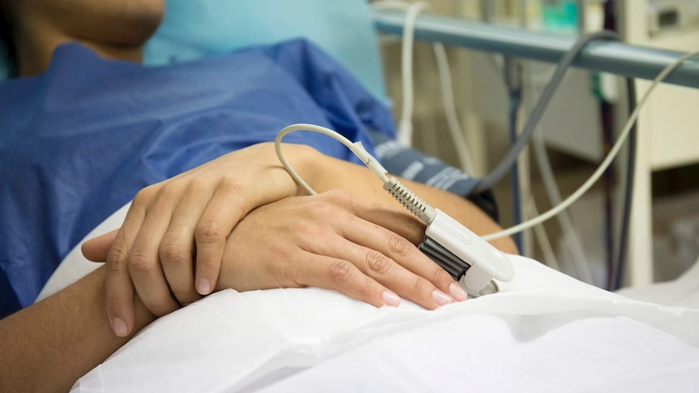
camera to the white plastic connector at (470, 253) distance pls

62.9 centimeters

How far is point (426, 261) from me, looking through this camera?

64.1 centimeters

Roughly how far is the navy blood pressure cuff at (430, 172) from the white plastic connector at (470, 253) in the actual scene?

32.5 centimeters

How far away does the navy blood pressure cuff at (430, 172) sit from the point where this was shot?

95.0 centimeters

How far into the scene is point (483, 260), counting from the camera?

63.0 centimeters

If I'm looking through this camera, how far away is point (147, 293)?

65.9 centimeters

